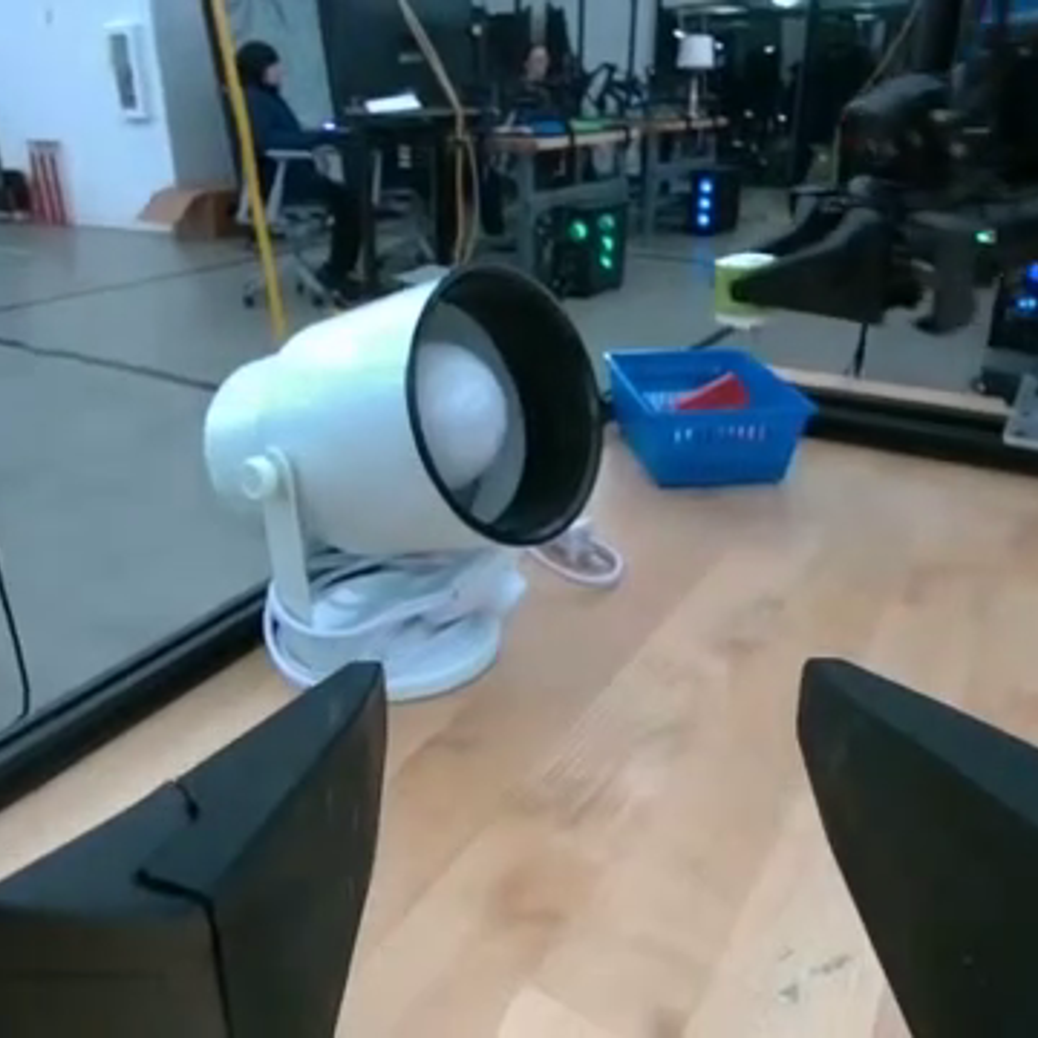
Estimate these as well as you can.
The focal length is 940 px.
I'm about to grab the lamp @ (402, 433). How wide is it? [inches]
It's about 5.6 inches across.
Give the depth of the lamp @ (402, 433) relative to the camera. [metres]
The lamp @ (402, 433) sits about 0.321 metres away.
